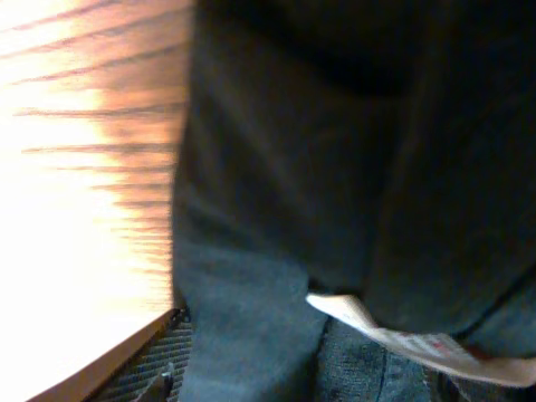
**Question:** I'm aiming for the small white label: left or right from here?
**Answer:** Compared with the jaws, the small white label is off to the right.

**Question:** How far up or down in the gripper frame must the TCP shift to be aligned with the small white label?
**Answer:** Aligning the fingers with the small white label, as seen in the wrist camera, takes a vertical move of 0.1cm down.

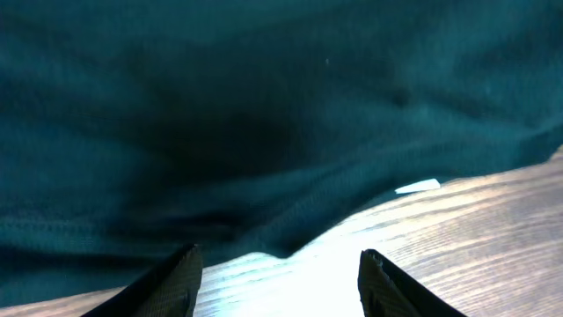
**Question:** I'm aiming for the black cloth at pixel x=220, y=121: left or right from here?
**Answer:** Compared with the jaws, the black cloth at pixel x=220, y=121 is off to the left.

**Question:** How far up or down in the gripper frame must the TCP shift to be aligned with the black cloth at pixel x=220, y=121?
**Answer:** Aligning the fingers with the black cloth at pixel x=220, y=121, as seen in the wrist camera, takes a vertical move of 2.1cm up.

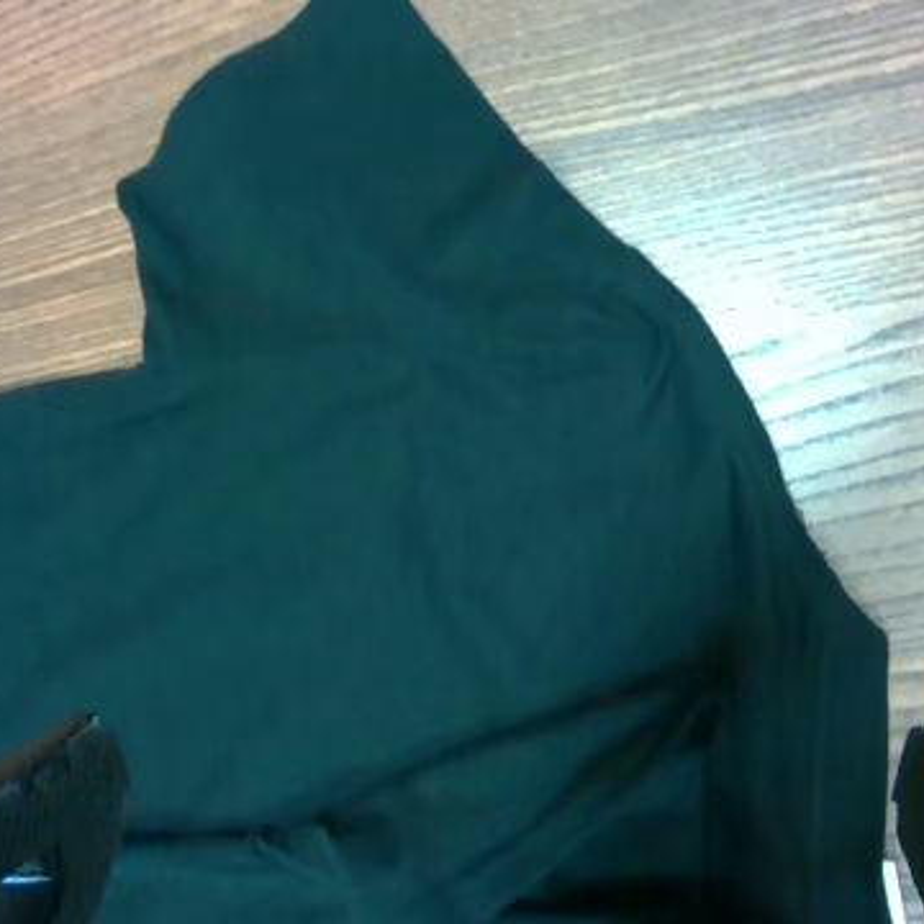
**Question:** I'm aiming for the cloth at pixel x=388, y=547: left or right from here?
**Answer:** Compared with the jaws, the cloth at pixel x=388, y=547 is off to the left.

